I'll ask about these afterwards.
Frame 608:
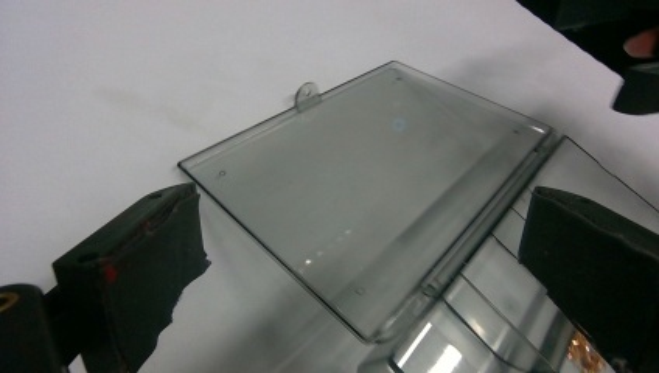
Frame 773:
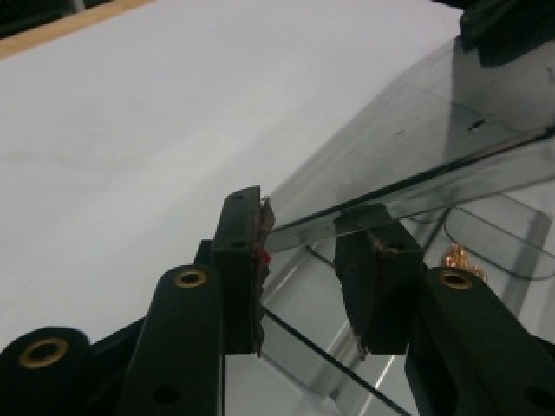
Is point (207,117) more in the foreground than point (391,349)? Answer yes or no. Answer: No
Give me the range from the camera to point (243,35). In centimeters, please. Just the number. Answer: 36.8
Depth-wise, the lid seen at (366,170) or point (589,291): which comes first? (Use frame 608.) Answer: point (589,291)
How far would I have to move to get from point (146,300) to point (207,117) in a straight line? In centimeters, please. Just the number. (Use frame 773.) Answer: 15.0
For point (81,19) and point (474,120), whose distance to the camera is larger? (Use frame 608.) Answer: point (474,120)
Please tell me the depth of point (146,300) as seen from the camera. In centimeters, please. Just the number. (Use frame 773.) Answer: 18.5
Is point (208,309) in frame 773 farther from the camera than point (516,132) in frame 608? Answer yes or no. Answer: No
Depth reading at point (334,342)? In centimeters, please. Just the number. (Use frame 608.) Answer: 14.6
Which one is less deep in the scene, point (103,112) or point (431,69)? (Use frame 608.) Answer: point (103,112)
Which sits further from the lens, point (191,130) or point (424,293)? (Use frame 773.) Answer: point (191,130)
